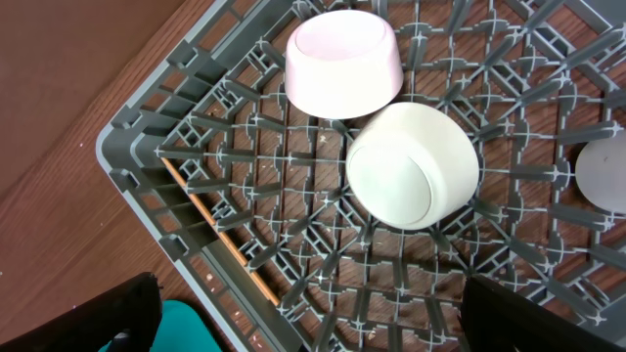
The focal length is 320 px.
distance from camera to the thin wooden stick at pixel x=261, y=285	38.5 centimeters
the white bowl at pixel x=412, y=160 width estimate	10.8 centimeters
